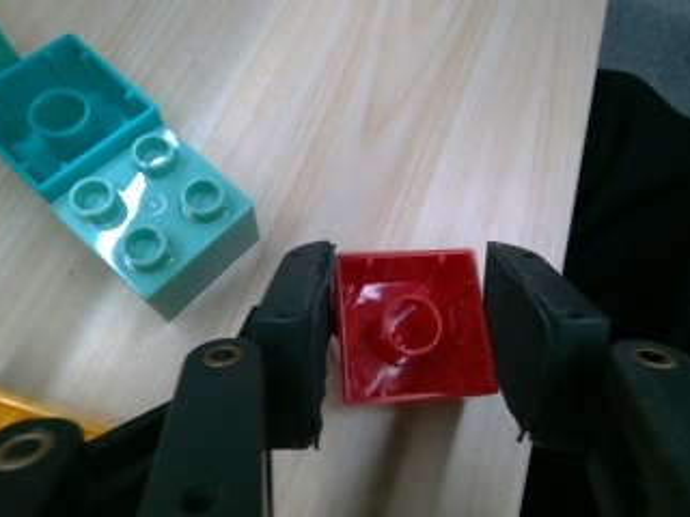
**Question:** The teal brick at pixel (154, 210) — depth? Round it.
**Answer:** That's 10 cm.

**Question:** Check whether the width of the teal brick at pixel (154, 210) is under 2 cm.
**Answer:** nope

